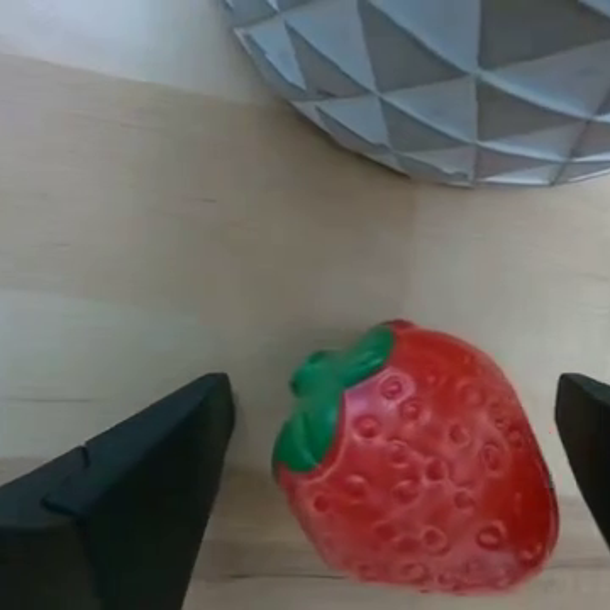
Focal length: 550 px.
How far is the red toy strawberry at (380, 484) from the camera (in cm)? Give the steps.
True size ≈ 3.8 cm
Opposite edges: (298, 521), (527, 419)
Apparent size = √((527 − 298)² + (521 − 419)²) = 251 px
Distance from the camera = focal length × true size / apparent size = 550 × 3.8 / 251 = 8.3 cm
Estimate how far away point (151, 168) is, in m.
0.106
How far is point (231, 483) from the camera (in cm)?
10.9
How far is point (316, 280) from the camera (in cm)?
11.3
